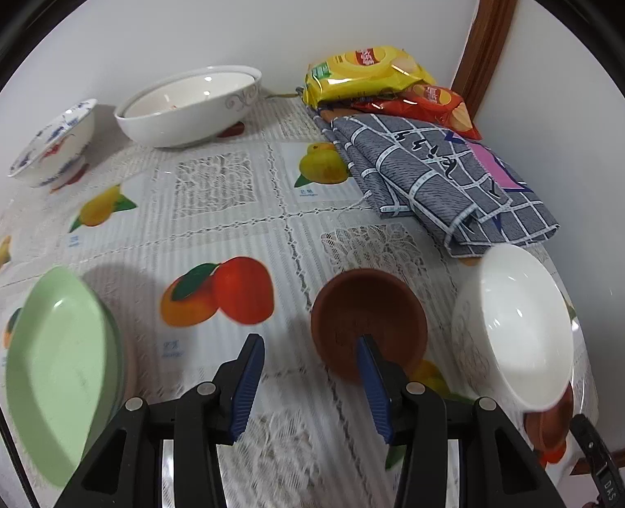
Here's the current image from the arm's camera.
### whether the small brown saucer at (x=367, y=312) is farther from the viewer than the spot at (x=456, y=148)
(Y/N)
N.

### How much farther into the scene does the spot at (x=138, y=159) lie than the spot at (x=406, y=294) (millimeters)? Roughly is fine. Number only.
98

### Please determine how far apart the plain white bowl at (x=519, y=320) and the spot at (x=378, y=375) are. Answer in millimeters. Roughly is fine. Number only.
172

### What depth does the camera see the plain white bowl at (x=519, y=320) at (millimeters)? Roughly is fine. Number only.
156

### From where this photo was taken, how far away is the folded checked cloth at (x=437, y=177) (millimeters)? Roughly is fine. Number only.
172

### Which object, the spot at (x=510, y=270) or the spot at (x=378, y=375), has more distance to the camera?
spot at (x=510, y=270)

